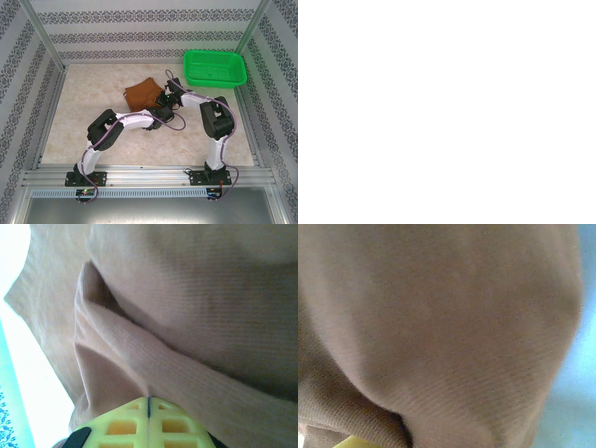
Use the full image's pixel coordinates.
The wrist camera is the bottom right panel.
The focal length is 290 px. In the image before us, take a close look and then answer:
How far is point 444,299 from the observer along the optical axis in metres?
0.066

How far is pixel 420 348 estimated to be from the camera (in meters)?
0.067

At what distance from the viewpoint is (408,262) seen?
0.216ft

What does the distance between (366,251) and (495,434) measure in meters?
0.050

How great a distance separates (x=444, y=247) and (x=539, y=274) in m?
0.022

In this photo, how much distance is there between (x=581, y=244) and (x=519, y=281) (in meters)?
0.018

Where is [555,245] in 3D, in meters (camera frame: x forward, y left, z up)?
(0.064, -0.023, 0.020)

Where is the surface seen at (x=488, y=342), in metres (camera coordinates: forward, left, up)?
(0.065, -0.009, -0.001)

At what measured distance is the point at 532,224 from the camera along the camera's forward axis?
6.3 centimetres

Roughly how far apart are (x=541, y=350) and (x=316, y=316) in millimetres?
56

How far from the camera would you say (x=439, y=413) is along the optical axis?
0.064 metres

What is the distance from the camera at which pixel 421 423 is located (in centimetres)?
6.7

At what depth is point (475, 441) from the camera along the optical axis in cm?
6.1

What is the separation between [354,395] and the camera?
77mm

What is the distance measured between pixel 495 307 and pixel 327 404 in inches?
2.02

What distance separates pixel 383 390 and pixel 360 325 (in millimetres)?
17

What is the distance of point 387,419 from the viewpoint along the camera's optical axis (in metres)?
0.074

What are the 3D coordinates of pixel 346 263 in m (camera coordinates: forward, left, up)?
(0.066, 0.024, 0.017)
